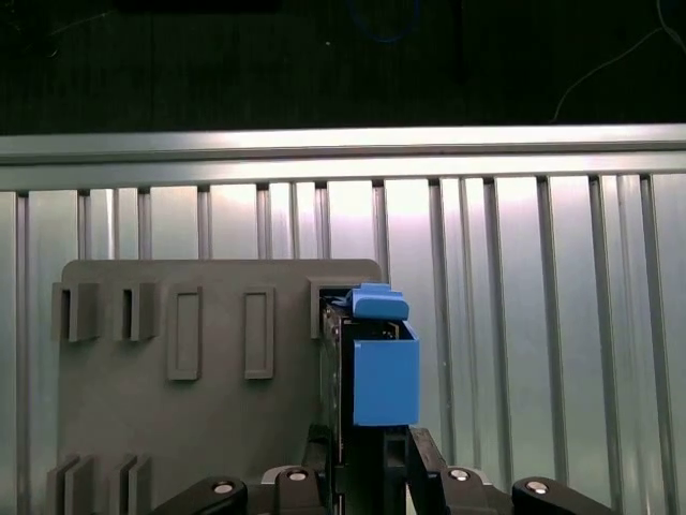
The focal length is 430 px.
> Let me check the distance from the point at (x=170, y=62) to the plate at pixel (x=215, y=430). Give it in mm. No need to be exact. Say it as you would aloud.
one thousand seventy-six millimetres
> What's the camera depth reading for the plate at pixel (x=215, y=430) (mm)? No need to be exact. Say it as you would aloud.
two hundred seventy-two millimetres
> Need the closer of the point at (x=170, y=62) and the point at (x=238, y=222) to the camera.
the point at (x=238, y=222)
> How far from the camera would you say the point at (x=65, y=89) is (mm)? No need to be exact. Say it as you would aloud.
one thousand fifty-seven millimetres
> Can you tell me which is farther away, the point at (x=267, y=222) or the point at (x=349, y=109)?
the point at (x=349, y=109)
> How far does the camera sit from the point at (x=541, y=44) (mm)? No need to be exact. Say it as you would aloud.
one thousand one hundred fifty-two millimetres
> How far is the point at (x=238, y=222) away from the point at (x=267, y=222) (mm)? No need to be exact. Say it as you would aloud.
nineteen millimetres
